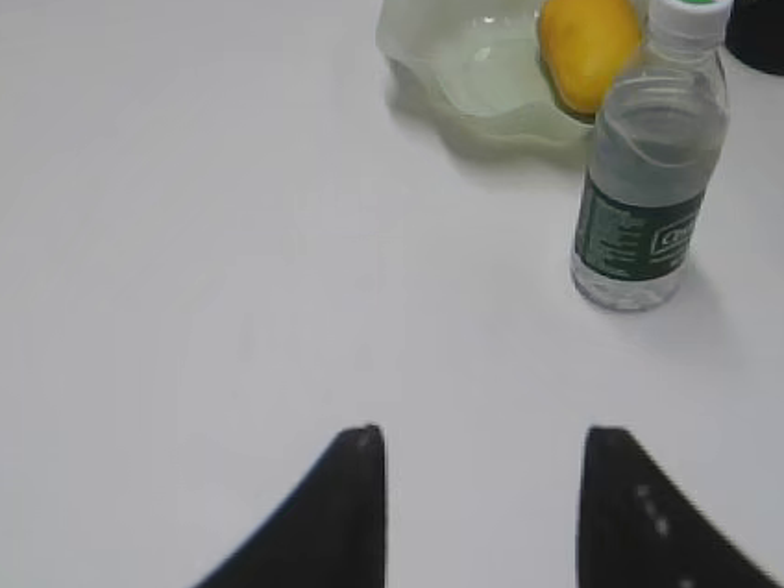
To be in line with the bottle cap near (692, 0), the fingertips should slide 8.6cm to the right.
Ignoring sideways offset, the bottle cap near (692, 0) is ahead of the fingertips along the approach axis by 26.8cm.
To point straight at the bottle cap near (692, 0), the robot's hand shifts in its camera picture up.
